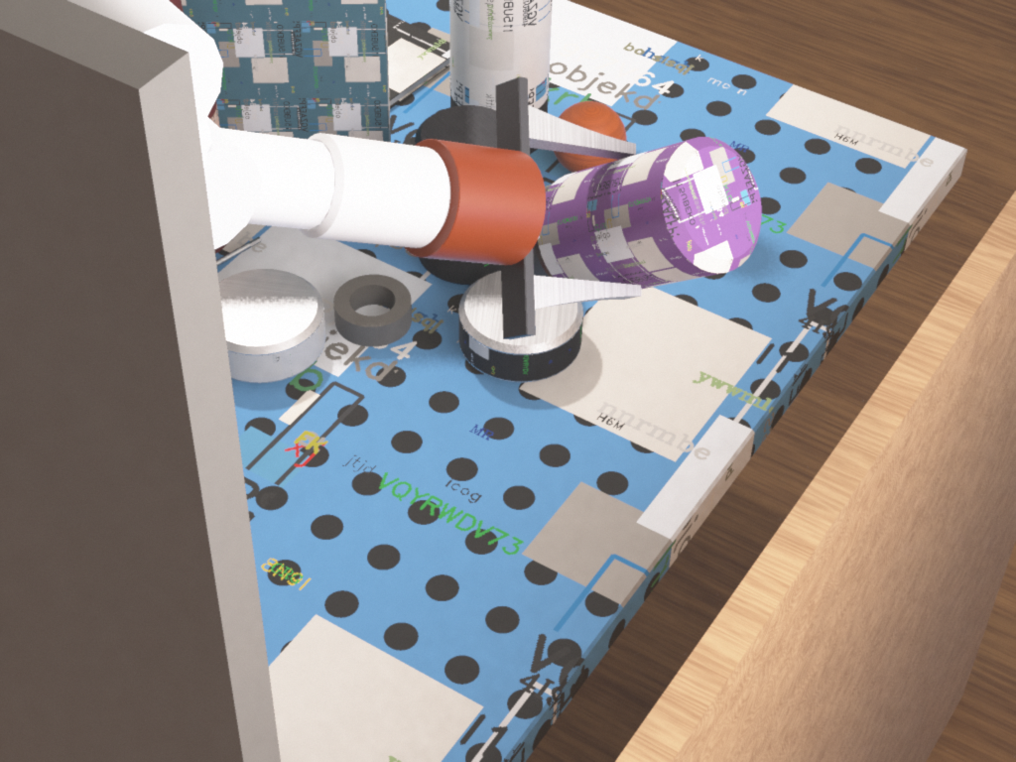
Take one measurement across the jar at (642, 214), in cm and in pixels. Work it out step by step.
Physical span ≈ 6.8 cm
Endpoints: (631, 155), (656, 285)
Apparent span = √((656 − 631)² + (285 − 155)²) = 132 px
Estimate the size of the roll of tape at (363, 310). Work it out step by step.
Physical span ≈ 5.3 cm
Endpoints: (334, 310), (411, 310)
Apparent span = 411 − 334 = 77 px
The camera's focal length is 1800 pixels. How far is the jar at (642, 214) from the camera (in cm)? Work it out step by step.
Distance from the camera = focal length × physical span / apparent span = 1800 × 6.8 / 132 = 92.7 cm
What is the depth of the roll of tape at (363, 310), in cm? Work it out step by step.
Distance from the camera = focal length × physical span / apparent span = 1800 × 5.3 / 77 = 123.9 cm
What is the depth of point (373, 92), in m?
1.285
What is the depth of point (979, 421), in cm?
114.6
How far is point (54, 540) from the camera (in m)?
0.657
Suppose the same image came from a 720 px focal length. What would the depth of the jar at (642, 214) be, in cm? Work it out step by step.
Distance from the camera = focal length × physical span / apparent span = 720 × 6.8 / 132 = 37.1 cm
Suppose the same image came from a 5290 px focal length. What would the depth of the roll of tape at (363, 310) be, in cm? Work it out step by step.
Distance from the camera = focal length × physical span / apparent span = 5290 × 5.3 / 77 = 364.1 cm
